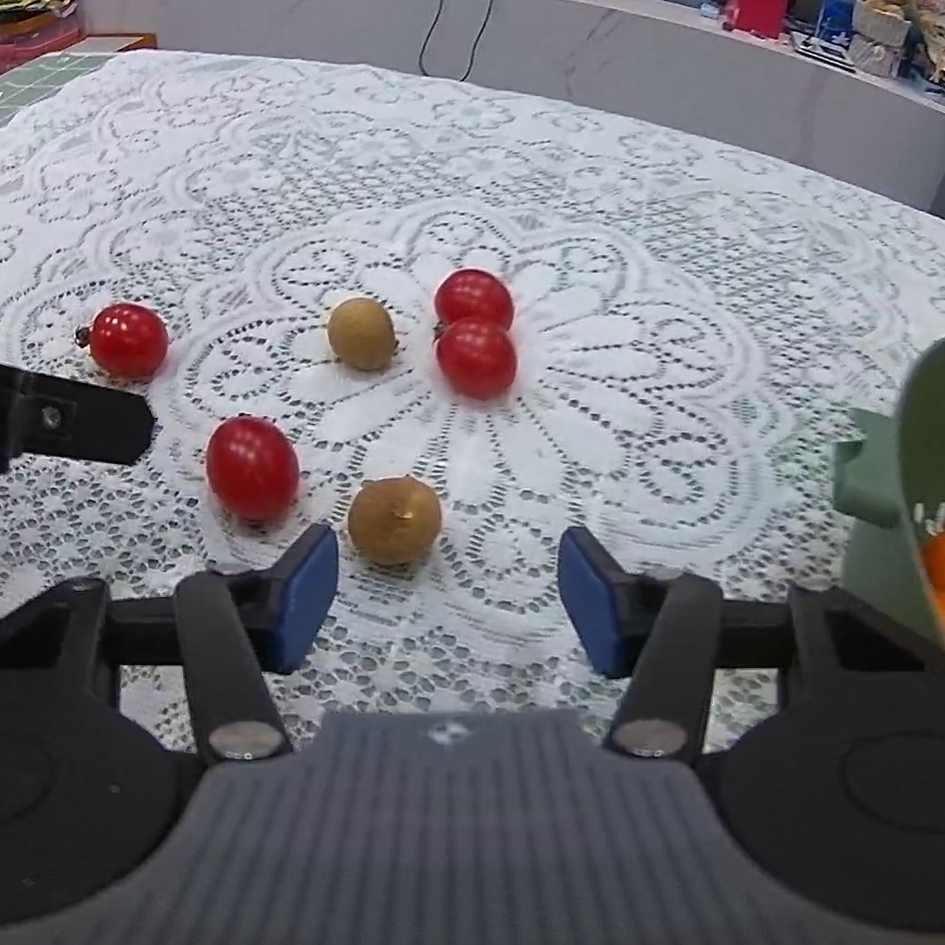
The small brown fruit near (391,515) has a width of 3 cm.
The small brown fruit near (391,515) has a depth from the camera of 19 cm.
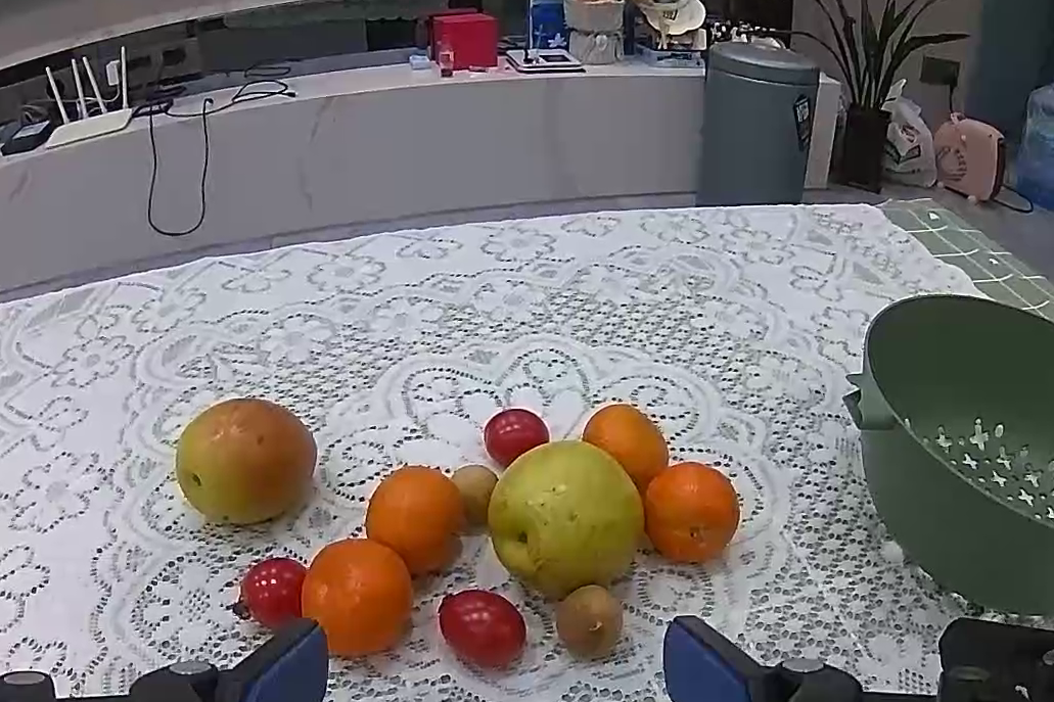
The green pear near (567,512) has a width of 6 cm.
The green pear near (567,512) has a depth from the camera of 29 cm.
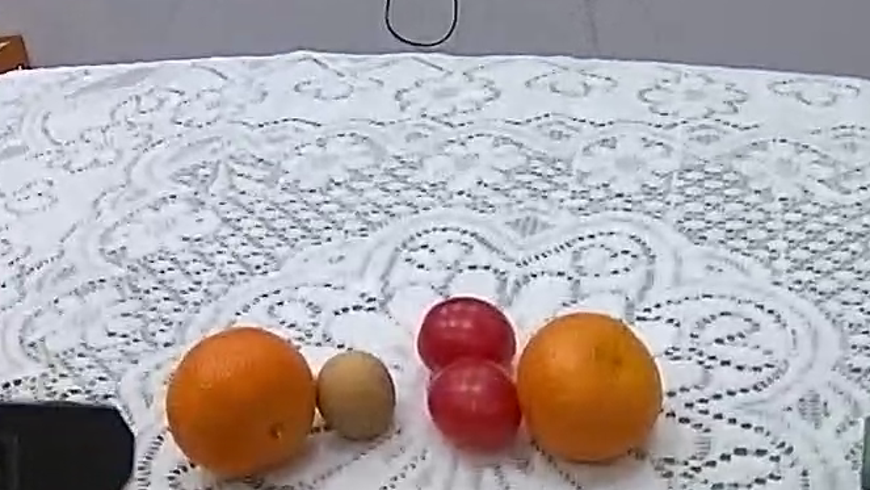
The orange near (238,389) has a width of 5 cm.
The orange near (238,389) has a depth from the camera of 28 cm.
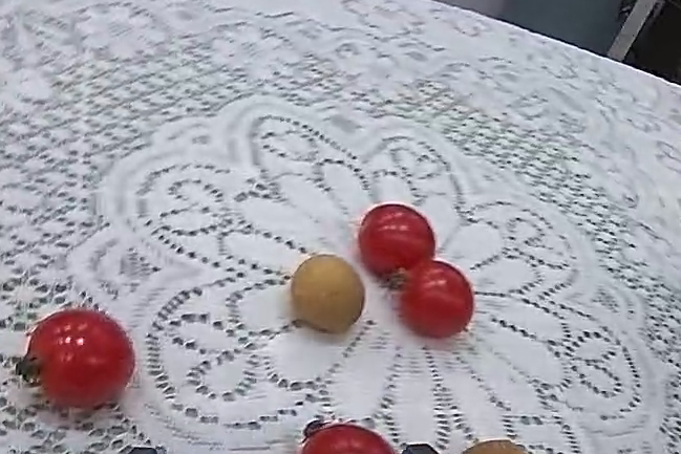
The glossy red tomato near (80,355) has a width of 3 cm.
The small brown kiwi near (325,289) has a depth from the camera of 27 cm.
